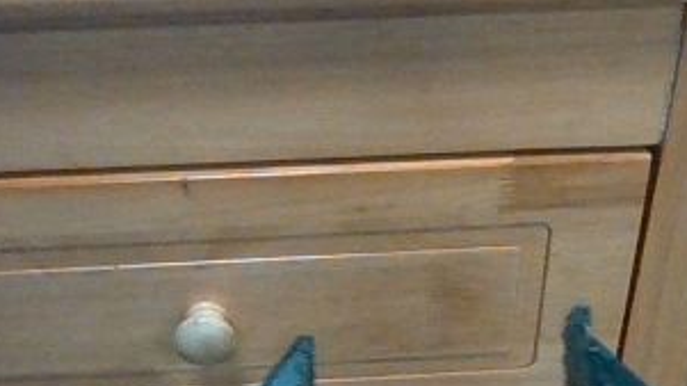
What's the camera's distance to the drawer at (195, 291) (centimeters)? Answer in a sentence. From the lens, the drawer at (195, 291) is about 38 centimeters away.
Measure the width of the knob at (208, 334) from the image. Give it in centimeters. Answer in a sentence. The knob at (208, 334) is approximately 2 centimeters in width.
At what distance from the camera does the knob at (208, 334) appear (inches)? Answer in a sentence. The camera is separated from the knob at (208, 334) by 15 inches.
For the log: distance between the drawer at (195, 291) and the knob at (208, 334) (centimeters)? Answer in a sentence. From the drawer at (195, 291) to the knob at (208, 334) it is 2 centimeters.
